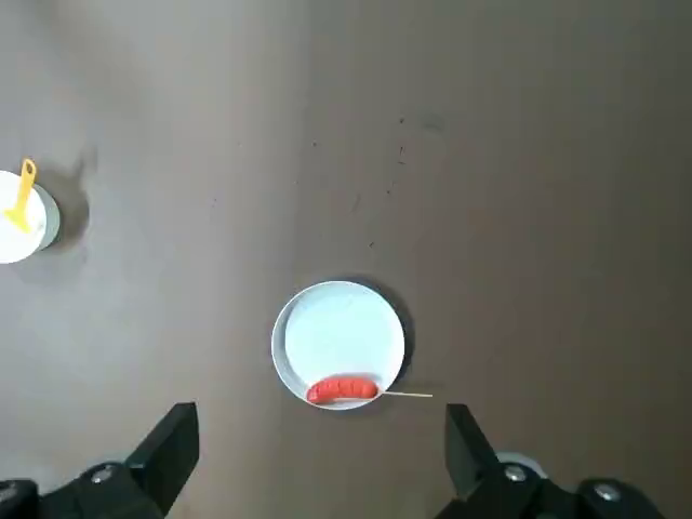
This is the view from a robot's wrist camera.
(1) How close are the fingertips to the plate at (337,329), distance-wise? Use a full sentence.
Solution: The gap from the gripper tips to the plate at (337,329) is around 43.7 centimetres.
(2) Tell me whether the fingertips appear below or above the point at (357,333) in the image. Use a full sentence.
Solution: The fingertips appear below the point at (357,333) in the image.
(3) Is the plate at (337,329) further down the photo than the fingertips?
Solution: No.
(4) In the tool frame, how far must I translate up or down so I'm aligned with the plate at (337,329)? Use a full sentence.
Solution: The TCP, moving up or down in the tool frame to center on the plate at (337,329), needs to go 9.1 centimetres down.
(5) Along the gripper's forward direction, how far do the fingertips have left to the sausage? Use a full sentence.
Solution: Depth-wise, along the approach, the sausage lies in front of the fingers by 40.4 centimetres.
